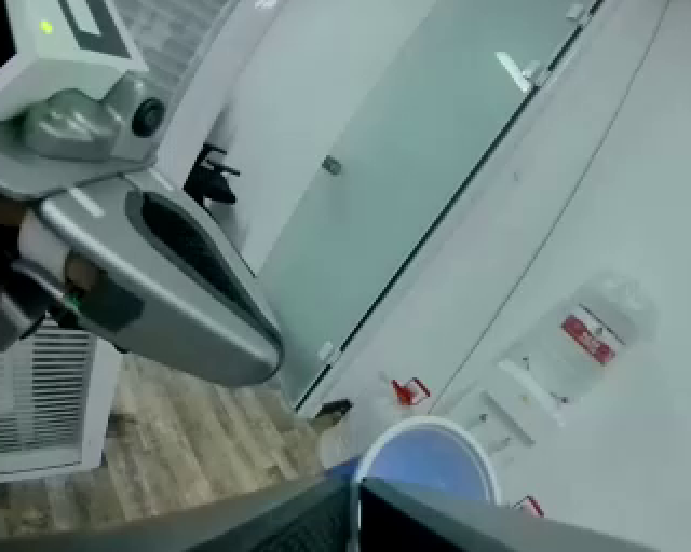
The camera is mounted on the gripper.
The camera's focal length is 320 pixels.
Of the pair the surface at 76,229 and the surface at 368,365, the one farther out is the surface at 368,365.
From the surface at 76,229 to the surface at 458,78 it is 153.1 cm.
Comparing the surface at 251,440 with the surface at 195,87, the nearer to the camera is the surface at 195,87.
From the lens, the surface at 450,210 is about 114.7 cm away.
